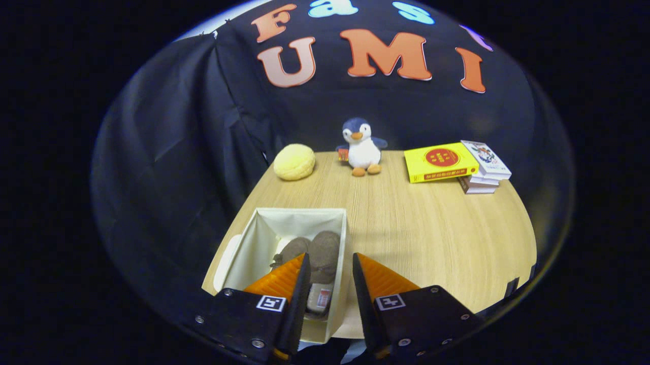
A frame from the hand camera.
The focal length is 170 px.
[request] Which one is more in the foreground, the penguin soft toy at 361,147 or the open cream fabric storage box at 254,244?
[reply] the open cream fabric storage box
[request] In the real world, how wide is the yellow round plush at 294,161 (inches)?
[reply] approx. 6.2 in
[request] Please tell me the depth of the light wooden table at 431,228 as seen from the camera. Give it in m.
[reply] approx. 0.383 m
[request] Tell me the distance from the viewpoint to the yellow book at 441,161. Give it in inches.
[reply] approx. 19.1 in
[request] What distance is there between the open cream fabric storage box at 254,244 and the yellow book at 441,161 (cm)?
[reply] approx. 62.4 cm
